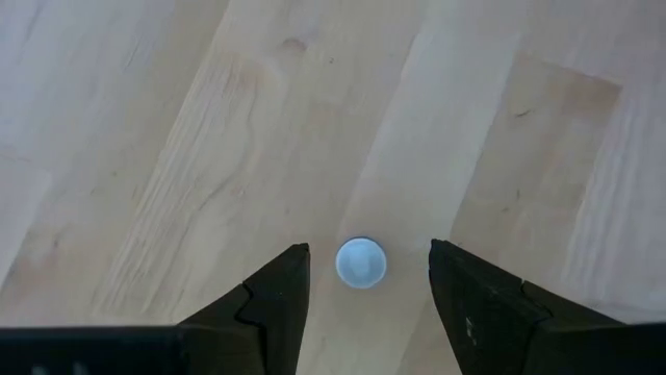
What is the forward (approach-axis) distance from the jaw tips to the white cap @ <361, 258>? 0.9 inches more.
